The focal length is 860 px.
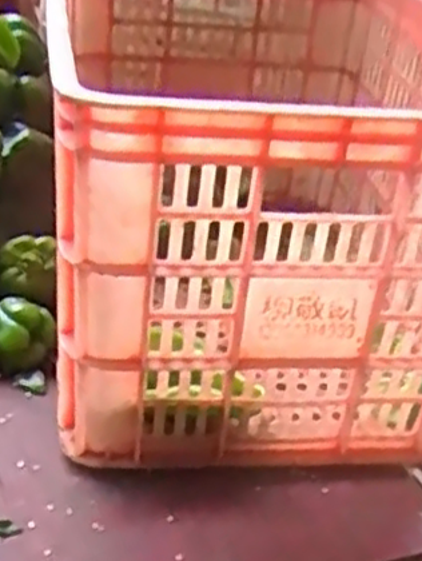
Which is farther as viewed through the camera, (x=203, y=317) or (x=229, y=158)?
(x=203, y=317)

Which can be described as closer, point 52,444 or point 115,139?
point 115,139

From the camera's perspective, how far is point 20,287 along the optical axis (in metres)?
0.817

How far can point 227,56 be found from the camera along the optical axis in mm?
1043

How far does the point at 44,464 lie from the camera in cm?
66.2

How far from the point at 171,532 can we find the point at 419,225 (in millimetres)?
278

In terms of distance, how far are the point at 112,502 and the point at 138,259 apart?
19.0cm

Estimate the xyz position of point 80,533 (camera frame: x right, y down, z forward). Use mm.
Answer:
(-94, 182, 604)

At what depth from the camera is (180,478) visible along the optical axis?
2.167 feet

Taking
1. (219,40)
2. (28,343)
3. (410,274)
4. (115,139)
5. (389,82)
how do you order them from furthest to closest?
(219,40), (389,82), (28,343), (410,274), (115,139)

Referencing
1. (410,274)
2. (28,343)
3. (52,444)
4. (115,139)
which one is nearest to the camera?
(115,139)

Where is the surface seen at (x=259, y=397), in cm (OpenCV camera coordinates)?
(3.8, 9.0, 66.2)

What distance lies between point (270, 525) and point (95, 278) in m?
0.225

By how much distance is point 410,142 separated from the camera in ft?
1.819

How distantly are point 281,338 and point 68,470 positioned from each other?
0.638 feet

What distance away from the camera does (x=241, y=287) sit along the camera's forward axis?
1.969 feet

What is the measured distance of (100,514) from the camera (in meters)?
0.621

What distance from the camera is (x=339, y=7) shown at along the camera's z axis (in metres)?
0.999

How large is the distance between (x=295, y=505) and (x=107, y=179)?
0.938ft

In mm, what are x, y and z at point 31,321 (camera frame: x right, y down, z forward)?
(-162, 37, 777)

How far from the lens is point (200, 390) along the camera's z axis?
651mm

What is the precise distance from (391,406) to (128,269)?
261mm

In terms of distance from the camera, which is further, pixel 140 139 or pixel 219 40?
pixel 219 40
